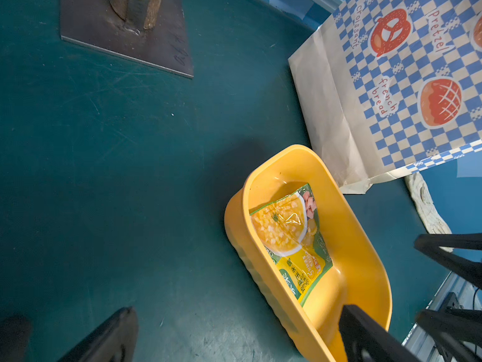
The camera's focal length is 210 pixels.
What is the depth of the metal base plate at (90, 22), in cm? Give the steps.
Real size ≈ 14.4 cm
Edge pixels: (60, 28), (186, 32)
Size in pixels = √((186 - 60)² + (32 - 28)²) = 126 px
Distance from the camera = focal length × real size / size in pixels = 210 × 14.4 / 126 = 24.0 cm
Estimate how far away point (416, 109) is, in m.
0.277
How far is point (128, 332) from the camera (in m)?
0.084
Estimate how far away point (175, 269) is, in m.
0.206
